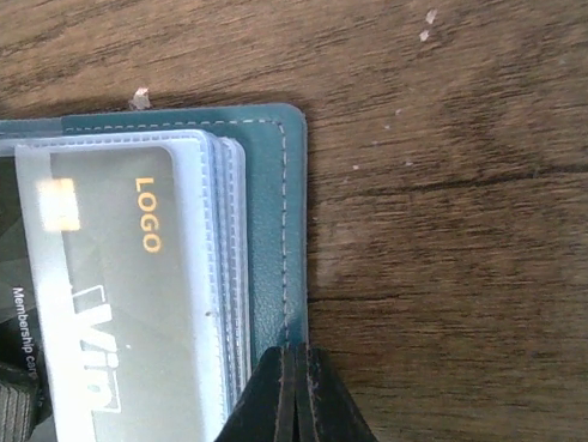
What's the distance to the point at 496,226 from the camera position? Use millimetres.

~83 mm

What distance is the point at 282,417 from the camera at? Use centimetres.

~6.8 cm

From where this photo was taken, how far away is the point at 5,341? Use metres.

~0.106 m

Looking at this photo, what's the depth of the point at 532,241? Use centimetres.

~8.1 cm

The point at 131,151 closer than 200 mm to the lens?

Yes

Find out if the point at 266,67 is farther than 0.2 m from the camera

No

